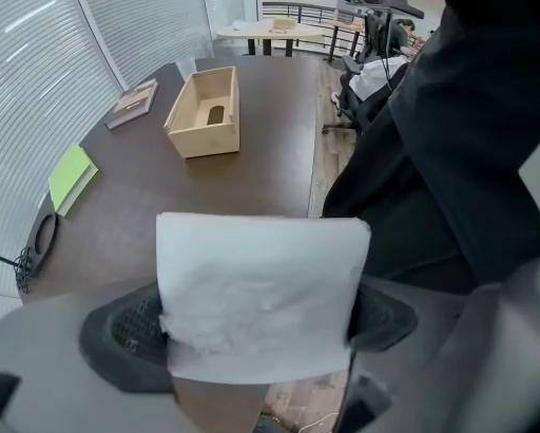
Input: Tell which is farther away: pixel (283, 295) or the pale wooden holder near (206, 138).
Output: the pale wooden holder near (206, 138)
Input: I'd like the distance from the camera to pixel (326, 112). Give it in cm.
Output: 144.2 centimeters
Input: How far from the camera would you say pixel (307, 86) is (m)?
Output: 0.369 meters
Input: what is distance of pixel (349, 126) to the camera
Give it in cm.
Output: 122.6 centimeters
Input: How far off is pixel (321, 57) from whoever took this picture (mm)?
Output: 2058 millimeters
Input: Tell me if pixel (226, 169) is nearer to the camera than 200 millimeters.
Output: no
